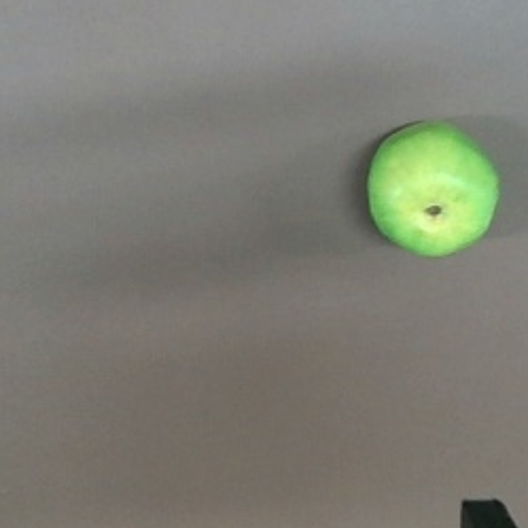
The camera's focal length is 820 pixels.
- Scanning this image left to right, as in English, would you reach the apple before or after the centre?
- After.
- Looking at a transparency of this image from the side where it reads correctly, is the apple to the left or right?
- Right.
